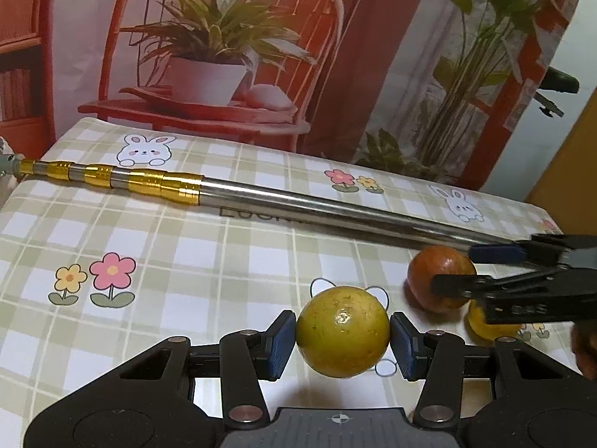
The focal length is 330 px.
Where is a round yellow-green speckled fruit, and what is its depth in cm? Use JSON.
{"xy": [341, 330], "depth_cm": 12.7}
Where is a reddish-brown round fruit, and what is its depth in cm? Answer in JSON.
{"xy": [422, 282], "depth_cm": 26.4}
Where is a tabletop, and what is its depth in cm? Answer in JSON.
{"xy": [182, 259], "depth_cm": 23.7}
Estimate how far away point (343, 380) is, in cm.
21.1
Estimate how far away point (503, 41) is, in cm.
50.3
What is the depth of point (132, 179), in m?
0.255
